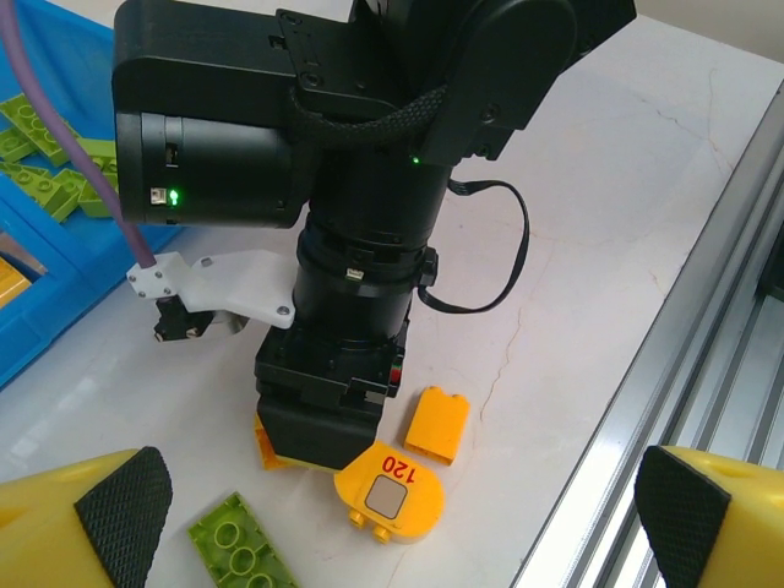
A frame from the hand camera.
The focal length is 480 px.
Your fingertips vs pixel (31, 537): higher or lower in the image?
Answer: higher
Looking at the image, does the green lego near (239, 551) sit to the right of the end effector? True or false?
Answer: false
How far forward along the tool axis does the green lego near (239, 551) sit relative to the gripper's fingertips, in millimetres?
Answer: 96 millimetres
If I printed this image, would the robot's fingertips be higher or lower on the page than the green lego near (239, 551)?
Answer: higher
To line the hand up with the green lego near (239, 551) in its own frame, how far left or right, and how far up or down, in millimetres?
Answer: left: 82 millimetres, then down: 157 millimetres
